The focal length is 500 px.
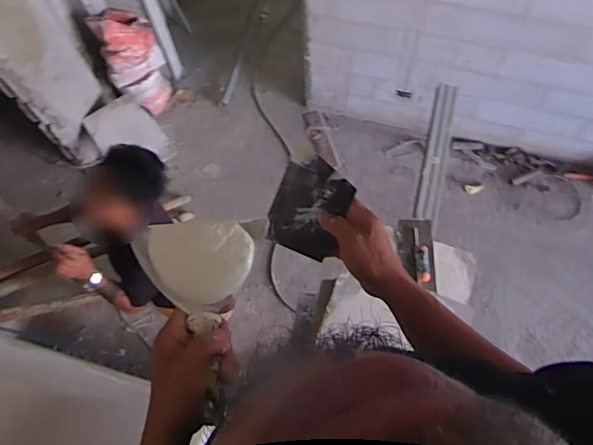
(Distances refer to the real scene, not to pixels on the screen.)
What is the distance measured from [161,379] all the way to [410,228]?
1.423 meters

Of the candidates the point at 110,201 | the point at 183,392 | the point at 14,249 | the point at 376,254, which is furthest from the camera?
the point at 14,249

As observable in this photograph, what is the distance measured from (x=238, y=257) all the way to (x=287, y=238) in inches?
7.05

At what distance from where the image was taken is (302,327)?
6.403ft

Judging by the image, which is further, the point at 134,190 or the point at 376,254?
the point at 134,190

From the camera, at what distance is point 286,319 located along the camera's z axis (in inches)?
114.81

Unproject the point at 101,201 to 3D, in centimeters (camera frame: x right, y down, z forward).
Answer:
(-59.9, -6.5, 152.9)

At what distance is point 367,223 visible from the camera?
0.592m

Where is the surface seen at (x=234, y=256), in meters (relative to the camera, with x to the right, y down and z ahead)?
(-0.062, 0.035, 0.499)

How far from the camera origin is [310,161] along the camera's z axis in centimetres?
62.9

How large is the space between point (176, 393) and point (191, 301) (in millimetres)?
88

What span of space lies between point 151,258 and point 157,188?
1.153 meters

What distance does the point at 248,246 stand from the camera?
50.5 cm

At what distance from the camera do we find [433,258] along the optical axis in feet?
5.660

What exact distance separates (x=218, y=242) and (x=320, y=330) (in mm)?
1195

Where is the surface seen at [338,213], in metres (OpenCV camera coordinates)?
(0.053, -0.011, 0.629)

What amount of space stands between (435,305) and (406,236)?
4.081 ft

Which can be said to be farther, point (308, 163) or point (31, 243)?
point (31, 243)

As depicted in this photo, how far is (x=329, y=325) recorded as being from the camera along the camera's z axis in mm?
1628

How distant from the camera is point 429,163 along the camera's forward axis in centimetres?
189.3

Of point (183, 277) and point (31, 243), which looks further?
point (31, 243)

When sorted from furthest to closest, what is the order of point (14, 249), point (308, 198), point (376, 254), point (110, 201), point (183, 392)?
1. point (14, 249)
2. point (110, 201)
3. point (308, 198)
4. point (376, 254)
5. point (183, 392)

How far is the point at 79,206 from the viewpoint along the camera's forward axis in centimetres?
149.0
